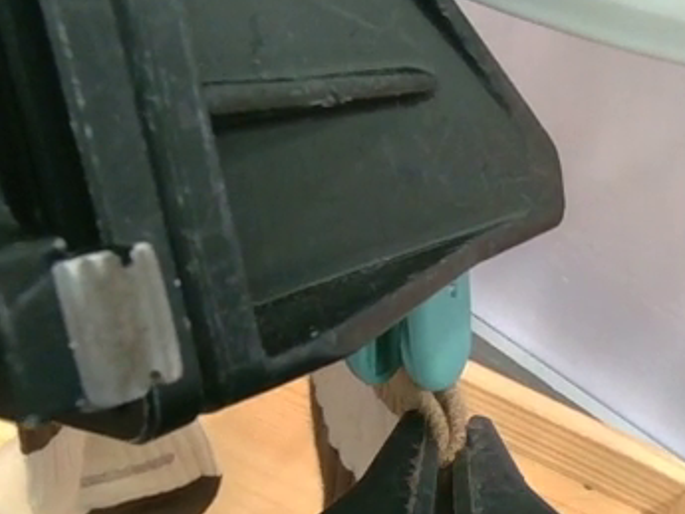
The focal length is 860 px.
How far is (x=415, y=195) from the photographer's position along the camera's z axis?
10.4 cm

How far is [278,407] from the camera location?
538 millimetres

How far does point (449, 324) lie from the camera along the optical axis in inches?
4.71

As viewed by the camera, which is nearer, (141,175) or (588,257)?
(141,175)

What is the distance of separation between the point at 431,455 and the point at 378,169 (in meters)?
0.04

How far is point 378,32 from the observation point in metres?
0.10

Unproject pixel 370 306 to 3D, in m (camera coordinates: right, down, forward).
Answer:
(0.003, 0.005, 0.091)

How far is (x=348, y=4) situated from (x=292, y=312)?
35 mm

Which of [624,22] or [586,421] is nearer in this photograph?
[624,22]

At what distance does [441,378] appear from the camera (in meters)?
0.12

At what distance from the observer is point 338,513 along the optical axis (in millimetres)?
97

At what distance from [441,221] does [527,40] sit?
424 millimetres

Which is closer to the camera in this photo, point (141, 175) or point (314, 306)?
point (141, 175)

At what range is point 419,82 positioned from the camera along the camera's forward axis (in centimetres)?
10.5

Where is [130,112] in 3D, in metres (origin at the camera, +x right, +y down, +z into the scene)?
(-0.014, -0.010, 0.061)

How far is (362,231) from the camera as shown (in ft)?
0.32

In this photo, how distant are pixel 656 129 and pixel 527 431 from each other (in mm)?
198

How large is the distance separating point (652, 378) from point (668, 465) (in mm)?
84

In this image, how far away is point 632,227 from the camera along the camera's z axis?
52.1 cm

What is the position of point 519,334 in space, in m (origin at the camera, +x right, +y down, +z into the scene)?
(0.132, 0.058, 0.627)

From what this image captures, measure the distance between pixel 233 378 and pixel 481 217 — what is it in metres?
0.06

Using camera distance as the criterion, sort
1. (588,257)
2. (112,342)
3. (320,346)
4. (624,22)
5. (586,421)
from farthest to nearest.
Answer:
(588,257), (586,421), (624,22), (320,346), (112,342)

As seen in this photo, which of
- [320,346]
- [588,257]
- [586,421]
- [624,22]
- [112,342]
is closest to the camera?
[112,342]
